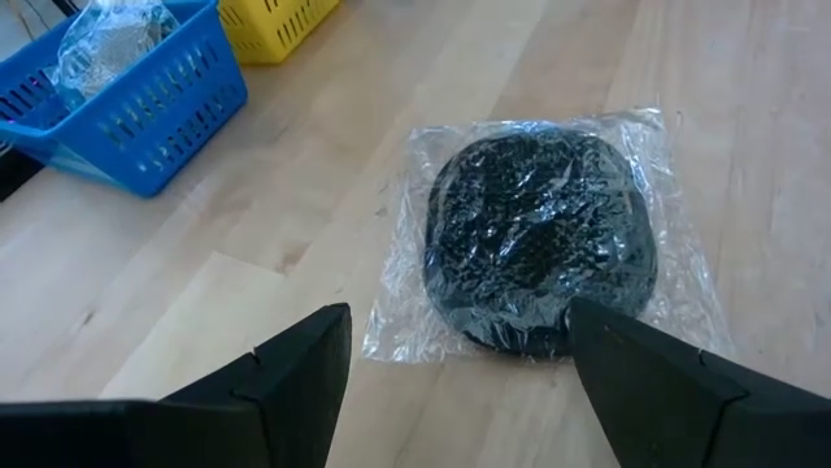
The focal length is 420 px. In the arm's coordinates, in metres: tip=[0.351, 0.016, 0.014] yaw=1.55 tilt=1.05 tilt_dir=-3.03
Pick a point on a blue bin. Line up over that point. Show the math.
Blue bin: pixel (127, 138)
Where the gripper would land: (470, 353)
Offset right in the image ~ -0.156 m
Offset up in the image ~ 0.113 m
Image right, in the arm's axes = (cos(yaw), sin(yaw)) = (cos(1.55), sin(1.55)) = (0.021, 1.000)
Image up, in the arm's axes = (-sin(yaw), cos(yaw)) = (-1.000, 0.021)
Move = offset right * image right + offset up * image up = -0.156 * (0.021, 1.000) + 0.113 * (-1.000, 0.021) = (-0.116, -0.154) m
New position = tip + move = (0.351, 0.016) + (-0.116, -0.154) = (0.235, -0.138) m
Distance to move = sqrt((-0.116)**2 + (-0.154)**2) = 0.193 m
Already lined up (within 0.02 m)? 0.193 >= 0.02, so no
